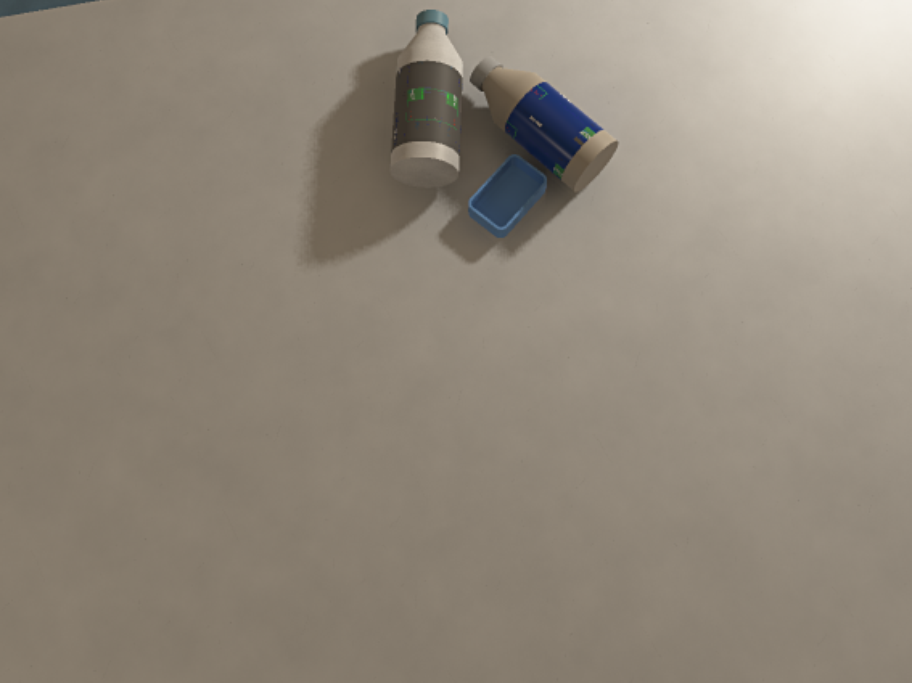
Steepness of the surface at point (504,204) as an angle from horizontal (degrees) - 0°
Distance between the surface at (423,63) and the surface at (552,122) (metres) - 0.12 metres
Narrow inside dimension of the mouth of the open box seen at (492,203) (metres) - 0.04 metres
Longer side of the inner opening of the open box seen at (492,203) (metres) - 0.06 metres
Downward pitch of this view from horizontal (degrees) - 74°
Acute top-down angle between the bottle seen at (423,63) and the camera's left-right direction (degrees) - 88°
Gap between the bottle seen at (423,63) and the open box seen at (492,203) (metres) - 0.02 metres
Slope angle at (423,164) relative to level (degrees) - 88°
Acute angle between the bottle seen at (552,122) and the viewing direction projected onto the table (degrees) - 43°
